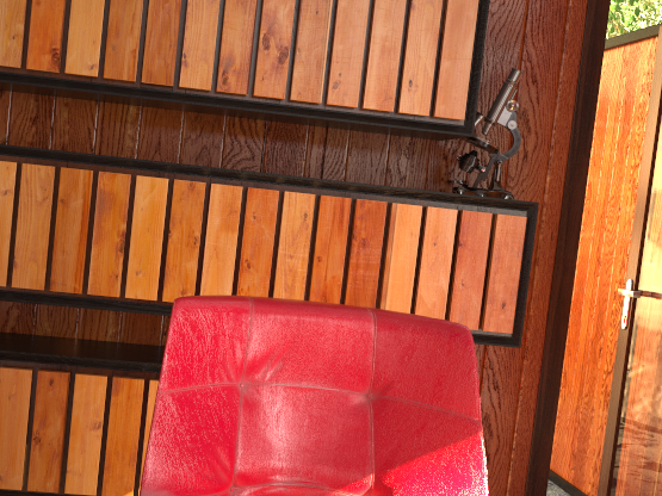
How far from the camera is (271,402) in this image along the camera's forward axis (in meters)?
1.96

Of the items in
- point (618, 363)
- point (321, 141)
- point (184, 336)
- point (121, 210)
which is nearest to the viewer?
point (184, 336)

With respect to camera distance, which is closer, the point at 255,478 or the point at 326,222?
the point at 255,478

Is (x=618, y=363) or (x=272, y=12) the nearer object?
(x=272, y=12)

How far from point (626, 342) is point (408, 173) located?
133cm

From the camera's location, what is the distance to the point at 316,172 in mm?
3029

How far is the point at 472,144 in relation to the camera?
2955 mm

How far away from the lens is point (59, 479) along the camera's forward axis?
8.66 ft

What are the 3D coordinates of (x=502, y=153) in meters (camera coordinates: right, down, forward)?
(0.50, -0.27, 3.12)

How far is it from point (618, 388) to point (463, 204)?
4.87ft

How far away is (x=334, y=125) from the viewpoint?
2.91 meters

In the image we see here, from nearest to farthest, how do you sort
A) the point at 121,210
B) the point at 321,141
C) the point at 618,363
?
1. the point at 121,210
2. the point at 321,141
3. the point at 618,363

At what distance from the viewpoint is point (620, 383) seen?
3.94 meters

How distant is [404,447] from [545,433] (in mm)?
1395

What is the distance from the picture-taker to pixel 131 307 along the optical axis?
105 inches

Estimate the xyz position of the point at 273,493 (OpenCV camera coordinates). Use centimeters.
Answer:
(-11, 45, 194)

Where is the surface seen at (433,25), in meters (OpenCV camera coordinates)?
(0.26, -0.57, 2.74)

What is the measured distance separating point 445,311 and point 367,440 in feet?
3.01

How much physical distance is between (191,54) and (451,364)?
115 centimetres

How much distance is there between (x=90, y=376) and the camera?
2.64 m

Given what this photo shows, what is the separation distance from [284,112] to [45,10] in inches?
25.2

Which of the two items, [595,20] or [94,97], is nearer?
[94,97]

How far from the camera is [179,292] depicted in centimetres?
266
